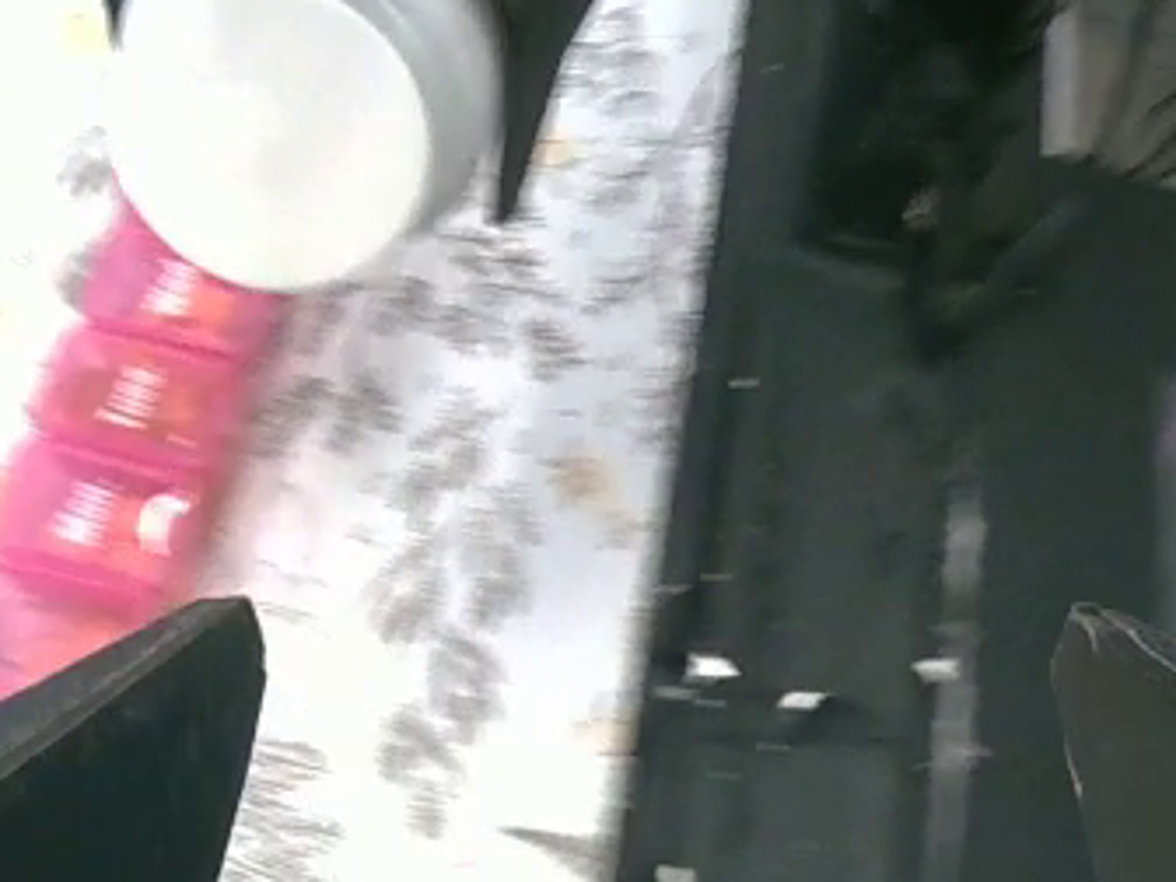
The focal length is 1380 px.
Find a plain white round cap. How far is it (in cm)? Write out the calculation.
Pixel: (267, 113)
Endpoints: (110, 127), (428, 127)
Size in pixels = 428 - 110 = 318 px
Real size ≈ 3.8 cm
Depth = focal length × real size / size in pixels = 1380 × 3.8 / 318 = 16.5 cm
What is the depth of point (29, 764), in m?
0.097
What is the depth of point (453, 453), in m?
0.335
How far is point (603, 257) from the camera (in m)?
0.364
